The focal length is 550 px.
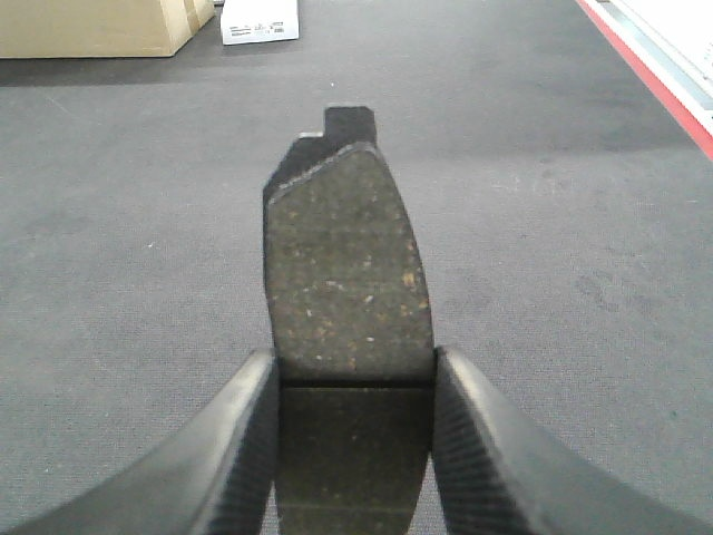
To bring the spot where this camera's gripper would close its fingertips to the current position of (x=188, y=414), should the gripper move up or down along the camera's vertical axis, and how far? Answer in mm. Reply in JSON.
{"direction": "down", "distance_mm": 91}

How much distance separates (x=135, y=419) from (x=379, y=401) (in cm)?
34.6

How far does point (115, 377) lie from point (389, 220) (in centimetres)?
39.5

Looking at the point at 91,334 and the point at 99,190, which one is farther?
the point at 99,190

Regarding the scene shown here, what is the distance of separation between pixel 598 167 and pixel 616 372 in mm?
296

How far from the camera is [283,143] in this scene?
71.6 cm

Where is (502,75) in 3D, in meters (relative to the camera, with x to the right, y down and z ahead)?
(0.224, -0.266, 0.843)

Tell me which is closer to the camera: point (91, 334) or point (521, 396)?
point (521, 396)

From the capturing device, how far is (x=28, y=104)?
0.86 m

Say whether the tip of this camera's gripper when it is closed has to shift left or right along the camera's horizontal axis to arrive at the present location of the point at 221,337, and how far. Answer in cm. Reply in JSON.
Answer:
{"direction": "left", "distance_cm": 11.3}

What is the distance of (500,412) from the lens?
89 mm

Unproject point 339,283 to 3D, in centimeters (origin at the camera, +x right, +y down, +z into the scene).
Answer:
(-0.3, 0.7, 11.3)

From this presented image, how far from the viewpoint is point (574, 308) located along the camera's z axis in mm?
464

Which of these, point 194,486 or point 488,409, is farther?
point 488,409

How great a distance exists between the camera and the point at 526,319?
458 millimetres

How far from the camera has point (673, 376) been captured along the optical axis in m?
0.41

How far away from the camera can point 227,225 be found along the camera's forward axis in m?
0.58

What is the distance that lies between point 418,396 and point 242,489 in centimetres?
5.0

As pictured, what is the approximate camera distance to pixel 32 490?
36.7cm

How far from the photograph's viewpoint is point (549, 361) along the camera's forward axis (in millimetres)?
424

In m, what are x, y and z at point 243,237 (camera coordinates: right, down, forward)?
(-0.116, -0.012, 0.566)

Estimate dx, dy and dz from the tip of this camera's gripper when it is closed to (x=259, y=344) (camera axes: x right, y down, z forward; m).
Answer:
(-0.080, 0.049, 0.332)

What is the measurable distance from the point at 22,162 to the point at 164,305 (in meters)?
0.38

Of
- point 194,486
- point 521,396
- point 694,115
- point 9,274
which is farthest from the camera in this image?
point 694,115

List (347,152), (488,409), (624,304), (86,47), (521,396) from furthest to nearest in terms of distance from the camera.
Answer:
1. (86,47)
2. (624,304)
3. (521,396)
4. (347,152)
5. (488,409)

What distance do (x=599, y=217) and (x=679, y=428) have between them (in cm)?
23.9

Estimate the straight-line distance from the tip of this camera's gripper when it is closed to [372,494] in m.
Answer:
0.03
